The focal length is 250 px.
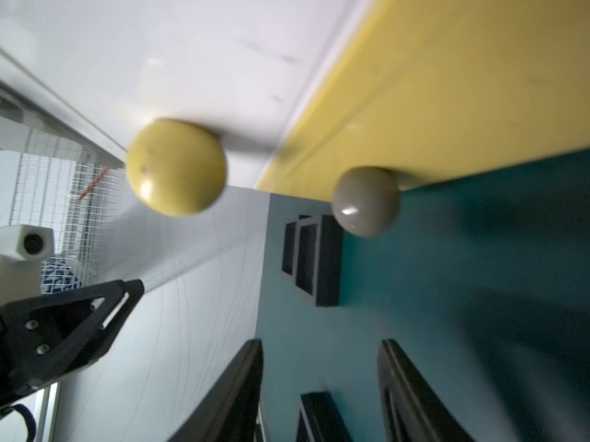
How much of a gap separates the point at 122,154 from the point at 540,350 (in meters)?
0.173

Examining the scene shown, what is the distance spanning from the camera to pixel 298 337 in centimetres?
26.7

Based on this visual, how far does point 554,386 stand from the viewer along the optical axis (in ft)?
0.213

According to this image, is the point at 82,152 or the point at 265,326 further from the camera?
the point at 265,326

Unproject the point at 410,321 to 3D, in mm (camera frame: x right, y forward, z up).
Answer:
(56, 118, -46)

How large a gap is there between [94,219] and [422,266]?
67.9 cm

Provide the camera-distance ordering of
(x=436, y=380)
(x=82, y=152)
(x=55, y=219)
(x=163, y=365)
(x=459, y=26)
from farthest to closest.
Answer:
(x=163, y=365), (x=55, y=219), (x=82, y=152), (x=436, y=380), (x=459, y=26)

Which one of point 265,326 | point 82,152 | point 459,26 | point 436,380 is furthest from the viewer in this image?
point 265,326

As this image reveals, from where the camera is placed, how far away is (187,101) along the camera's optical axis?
65 millimetres

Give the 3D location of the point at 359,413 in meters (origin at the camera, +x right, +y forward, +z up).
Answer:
(0.039, 0.148, -0.108)

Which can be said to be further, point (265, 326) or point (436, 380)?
point (265, 326)

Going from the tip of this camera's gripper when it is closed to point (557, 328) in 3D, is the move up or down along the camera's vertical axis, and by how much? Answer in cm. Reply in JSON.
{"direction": "up", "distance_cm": 2.1}

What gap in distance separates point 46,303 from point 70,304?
0.020 meters

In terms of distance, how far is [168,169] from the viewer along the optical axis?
0.066 meters

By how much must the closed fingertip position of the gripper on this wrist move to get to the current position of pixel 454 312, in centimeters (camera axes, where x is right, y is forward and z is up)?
(5.3, 0.2, 1.5)

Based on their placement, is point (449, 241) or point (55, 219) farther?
point (55, 219)

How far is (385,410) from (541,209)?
0.243 feet

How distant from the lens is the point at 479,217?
0.296ft

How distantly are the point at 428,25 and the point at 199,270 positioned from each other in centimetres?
65.6

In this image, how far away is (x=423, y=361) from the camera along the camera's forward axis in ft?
0.354

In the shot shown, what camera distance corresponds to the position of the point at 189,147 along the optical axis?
0.224ft

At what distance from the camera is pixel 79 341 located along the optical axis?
229 millimetres

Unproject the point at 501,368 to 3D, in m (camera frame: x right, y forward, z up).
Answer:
(0.068, 0.078, -0.045)

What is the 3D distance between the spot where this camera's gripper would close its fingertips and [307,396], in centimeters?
13.7

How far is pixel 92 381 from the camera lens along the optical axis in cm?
59.8

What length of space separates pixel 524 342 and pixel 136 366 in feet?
2.440

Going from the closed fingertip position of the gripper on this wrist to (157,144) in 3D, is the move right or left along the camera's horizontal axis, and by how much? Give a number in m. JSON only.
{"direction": "left", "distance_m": 0.047}
